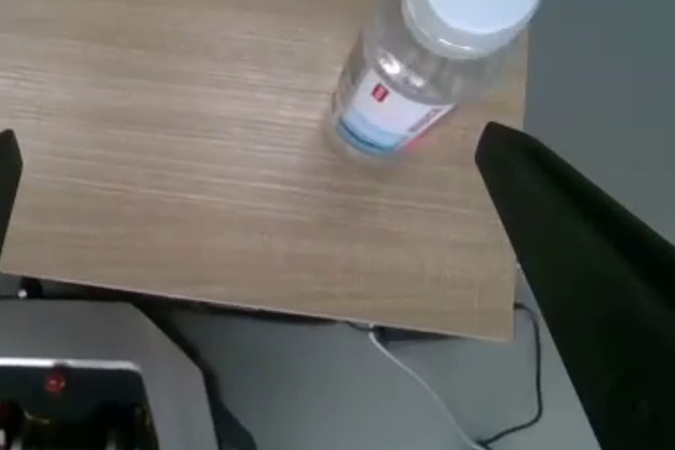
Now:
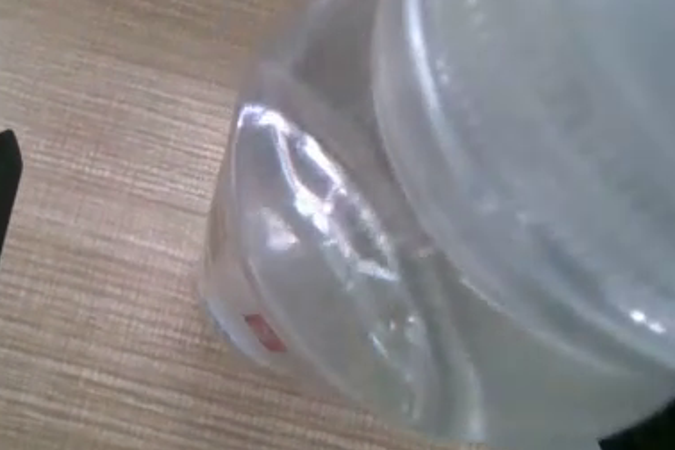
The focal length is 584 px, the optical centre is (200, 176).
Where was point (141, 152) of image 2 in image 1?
[281, 64]
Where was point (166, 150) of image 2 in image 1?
[295, 61]
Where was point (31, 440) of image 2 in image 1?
[248, 221]
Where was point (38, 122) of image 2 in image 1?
[219, 56]
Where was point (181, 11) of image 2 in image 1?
out of view
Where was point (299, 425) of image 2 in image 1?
[390, 199]
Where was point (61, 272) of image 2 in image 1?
[248, 135]
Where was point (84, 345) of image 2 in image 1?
[267, 172]
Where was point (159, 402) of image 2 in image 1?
[312, 195]
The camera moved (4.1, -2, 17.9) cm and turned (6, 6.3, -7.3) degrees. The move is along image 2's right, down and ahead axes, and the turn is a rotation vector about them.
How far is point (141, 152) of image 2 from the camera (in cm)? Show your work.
In image 1: (281, 64)
Lens distortion: small
Without the rotation = (281, 64) rotated by (-6, -6.3, 7.3) degrees = (225, 134)
Parallax in x = 225 - 141 = 84 px
Pixels from centre = 225 - 200 = 25 px
Depth = (focal length · move right - pixels from centre · move ahead) / parallax = (584 · 4.1 - 25 · 17.9) / 84 = (2394.4 - 447.5) / 84 = 1946.9 / 84 = 23.2 cm
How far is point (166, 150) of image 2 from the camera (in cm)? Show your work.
In image 1: (295, 61)
Lens distortion: small
Without the rotation = (295, 61) rotated by (-6, -6.3, 7.3) degrees = (239, 133)
Parallax in x = 239 - 166 = 73 px
Pixels from centre = 239 - 200 = 39 px
Depth = (focal length · move right - pixels from centre · move ahead) / parallax = (584 · 4.1 - 39 · 17.9) / 73 = (2394.4 - 698.1) / 73 = 1696.3 / 73 = 23.2 cm
